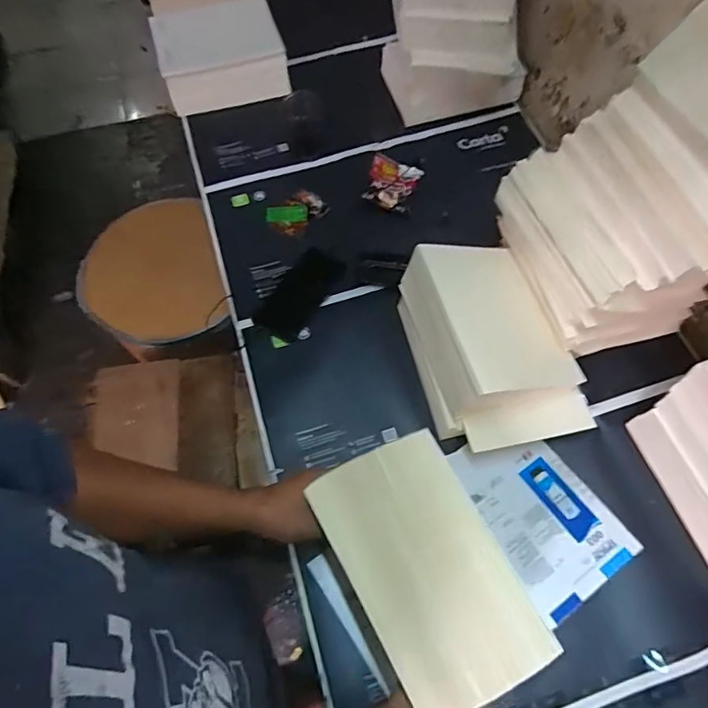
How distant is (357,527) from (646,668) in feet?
1.179

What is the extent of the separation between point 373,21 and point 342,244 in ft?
2.761

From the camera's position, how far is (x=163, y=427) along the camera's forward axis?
0.818 metres

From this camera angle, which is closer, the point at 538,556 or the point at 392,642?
the point at 392,642

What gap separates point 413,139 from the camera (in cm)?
88.4

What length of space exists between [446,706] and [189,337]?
2.596ft

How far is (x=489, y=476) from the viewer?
0.603 meters

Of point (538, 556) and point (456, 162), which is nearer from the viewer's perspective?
point (538, 556)

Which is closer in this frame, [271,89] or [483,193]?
[483,193]

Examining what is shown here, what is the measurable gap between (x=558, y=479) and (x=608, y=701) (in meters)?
0.229

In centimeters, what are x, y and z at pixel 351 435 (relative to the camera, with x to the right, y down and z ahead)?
(-0.4, 10.9, 64.1)

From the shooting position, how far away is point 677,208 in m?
0.473

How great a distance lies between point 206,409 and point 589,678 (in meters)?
0.645

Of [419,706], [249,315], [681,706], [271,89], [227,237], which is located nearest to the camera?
[419,706]

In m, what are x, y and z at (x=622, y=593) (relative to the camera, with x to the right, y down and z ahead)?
(0.309, 0.275, 0.546)

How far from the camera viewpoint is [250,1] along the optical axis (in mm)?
939

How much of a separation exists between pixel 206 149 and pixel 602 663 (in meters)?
0.979

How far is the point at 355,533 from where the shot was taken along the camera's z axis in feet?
1.460

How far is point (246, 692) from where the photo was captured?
38.7 cm

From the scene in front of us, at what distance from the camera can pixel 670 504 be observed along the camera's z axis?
1.910 ft

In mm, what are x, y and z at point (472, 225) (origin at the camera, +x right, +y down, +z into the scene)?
(188, -202, 755)

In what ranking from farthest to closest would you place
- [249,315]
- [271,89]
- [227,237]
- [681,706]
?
[271,89] → [227,237] → [249,315] → [681,706]

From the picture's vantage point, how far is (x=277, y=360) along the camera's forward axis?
702 millimetres
